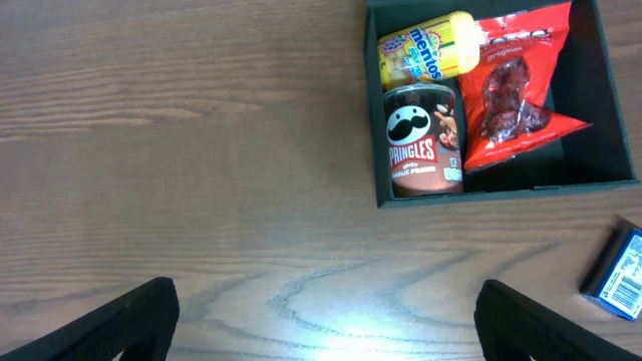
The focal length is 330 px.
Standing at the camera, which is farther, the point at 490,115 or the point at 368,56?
the point at 368,56

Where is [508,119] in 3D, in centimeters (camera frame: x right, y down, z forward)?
(17.4, -5.8, 30.5)

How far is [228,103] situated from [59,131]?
211 mm

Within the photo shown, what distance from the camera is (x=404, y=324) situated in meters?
0.326

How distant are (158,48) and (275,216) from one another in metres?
0.253

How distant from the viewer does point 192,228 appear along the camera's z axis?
35.8 centimetres

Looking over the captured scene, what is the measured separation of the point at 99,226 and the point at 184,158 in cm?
12.2

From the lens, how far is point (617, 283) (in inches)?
11.63

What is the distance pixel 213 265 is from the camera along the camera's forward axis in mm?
350

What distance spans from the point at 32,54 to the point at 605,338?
2.355 feet

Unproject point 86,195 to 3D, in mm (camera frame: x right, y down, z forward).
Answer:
(-274, 16, 374)

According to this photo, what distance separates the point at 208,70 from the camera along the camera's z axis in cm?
38.6

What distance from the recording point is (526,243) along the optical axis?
32.9 cm

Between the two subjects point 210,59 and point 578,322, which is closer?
point 578,322

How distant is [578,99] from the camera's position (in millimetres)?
309

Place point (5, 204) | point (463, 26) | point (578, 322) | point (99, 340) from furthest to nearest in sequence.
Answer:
point (5, 204) → point (578, 322) → point (463, 26) → point (99, 340)

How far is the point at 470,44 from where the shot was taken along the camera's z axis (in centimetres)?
29.2

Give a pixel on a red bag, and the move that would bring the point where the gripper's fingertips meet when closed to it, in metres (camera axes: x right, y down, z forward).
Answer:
(517, 95), offset (0.183, -0.114, 0.209)
